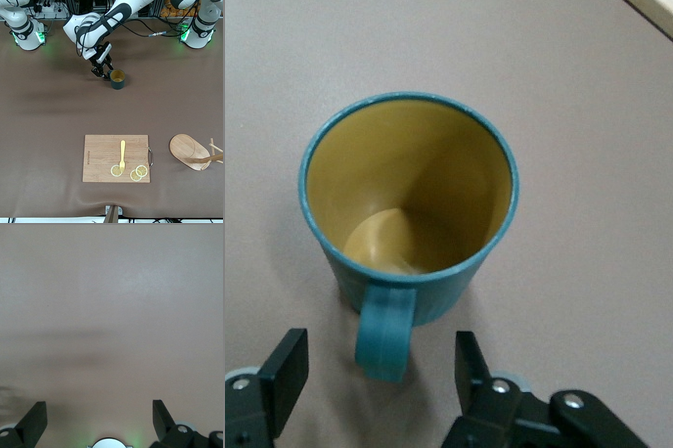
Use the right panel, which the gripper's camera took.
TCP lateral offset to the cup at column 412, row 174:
0.014 meters to the right
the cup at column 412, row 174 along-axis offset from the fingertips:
0.055 meters
